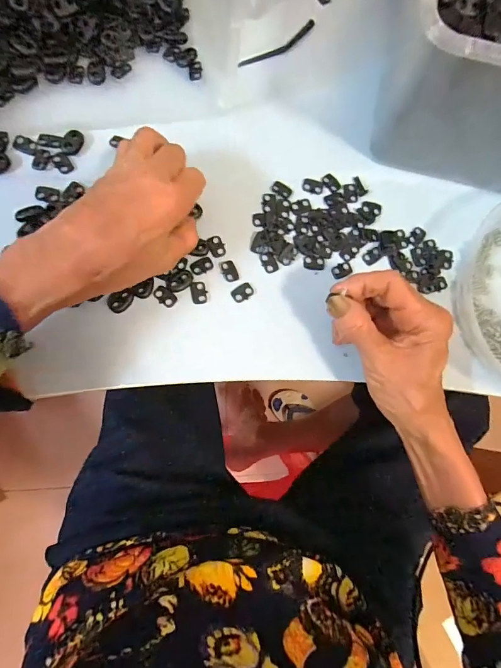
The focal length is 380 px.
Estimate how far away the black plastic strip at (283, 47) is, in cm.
35.7
